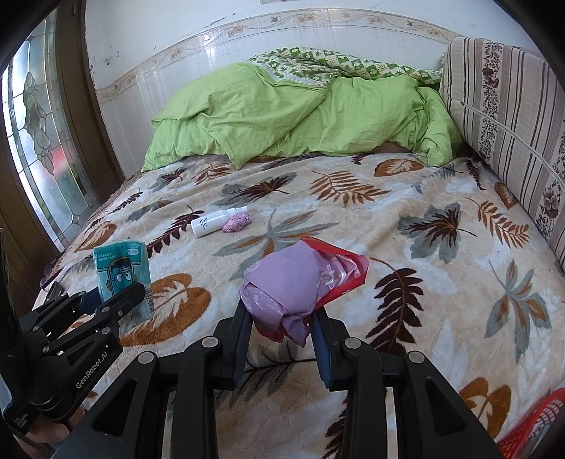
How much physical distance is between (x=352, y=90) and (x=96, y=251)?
70.7cm

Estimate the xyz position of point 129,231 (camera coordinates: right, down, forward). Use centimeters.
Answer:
(-31.5, -2.7, 37.9)

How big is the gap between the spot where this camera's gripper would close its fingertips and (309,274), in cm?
3.9

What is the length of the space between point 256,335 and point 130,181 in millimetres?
820

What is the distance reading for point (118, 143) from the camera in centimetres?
88.2

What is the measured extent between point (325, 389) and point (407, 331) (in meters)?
0.094

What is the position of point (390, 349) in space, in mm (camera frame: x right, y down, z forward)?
(100, 94, 159)

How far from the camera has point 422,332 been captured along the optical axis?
162mm

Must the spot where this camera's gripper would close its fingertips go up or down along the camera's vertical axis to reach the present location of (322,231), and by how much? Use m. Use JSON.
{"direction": "up", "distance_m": 0.055}

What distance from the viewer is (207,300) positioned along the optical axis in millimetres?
240

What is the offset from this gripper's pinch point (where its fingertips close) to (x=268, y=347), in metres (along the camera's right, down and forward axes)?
(-0.010, 0.059, 0.055)

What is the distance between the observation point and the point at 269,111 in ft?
1.708

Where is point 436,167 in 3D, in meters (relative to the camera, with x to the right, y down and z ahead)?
(0.399, -0.193, 0.416)

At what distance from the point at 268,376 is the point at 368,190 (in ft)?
1.157

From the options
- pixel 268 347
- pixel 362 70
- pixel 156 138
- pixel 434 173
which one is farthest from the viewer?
pixel 156 138

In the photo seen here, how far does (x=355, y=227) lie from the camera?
30.4 centimetres

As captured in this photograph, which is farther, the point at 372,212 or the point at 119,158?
the point at 119,158

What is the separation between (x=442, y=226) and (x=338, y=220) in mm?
173

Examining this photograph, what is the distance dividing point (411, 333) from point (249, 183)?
41.7cm

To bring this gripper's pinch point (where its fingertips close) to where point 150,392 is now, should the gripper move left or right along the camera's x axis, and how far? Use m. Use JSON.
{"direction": "left", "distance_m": 0.041}

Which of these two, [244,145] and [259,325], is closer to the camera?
[259,325]

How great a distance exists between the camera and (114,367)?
169 millimetres

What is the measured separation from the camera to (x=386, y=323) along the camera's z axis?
0.593 feet

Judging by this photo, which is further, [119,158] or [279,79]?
[119,158]

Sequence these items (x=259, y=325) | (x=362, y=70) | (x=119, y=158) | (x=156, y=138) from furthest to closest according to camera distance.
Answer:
(x=119, y=158), (x=156, y=138), (x=362, y=70), (x=259, y=325)

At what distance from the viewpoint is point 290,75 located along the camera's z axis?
1.646 feet

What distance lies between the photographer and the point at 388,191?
1.190 feet
